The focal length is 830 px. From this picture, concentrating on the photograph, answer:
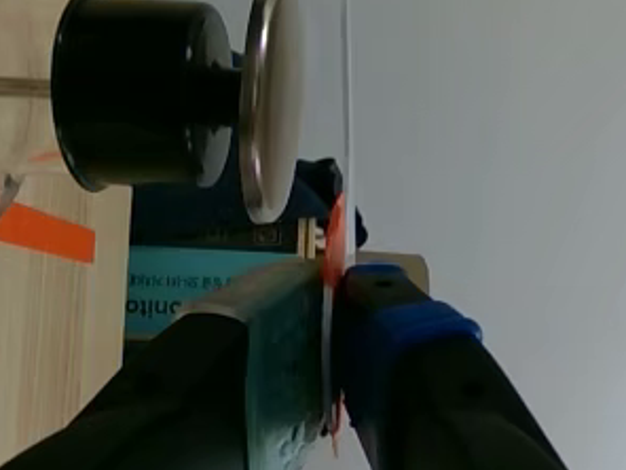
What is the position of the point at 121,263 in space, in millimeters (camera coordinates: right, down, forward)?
(-120, 19, 544)

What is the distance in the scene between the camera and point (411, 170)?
1.10m

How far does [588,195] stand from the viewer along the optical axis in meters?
1.09

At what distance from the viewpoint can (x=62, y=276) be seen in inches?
17.80

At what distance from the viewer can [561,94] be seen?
101.4 cm

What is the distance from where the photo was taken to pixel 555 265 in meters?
1.16

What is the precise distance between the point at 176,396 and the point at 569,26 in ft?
3.19

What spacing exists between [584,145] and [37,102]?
3.202 feet

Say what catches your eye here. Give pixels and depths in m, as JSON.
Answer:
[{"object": "metal cap", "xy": [269, 85], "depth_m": 0.151}]

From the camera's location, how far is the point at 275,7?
0.15 m

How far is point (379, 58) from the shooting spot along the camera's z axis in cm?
101.8

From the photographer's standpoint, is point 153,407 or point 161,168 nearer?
point 153,407

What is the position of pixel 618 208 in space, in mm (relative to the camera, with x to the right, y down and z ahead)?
(417, -37, 1093)

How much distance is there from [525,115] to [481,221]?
0.17 meters

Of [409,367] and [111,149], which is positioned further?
[111,149]

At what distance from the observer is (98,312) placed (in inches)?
19.78

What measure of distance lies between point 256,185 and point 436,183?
38.42 inches

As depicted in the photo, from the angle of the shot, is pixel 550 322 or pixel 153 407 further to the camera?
pixel 550 322
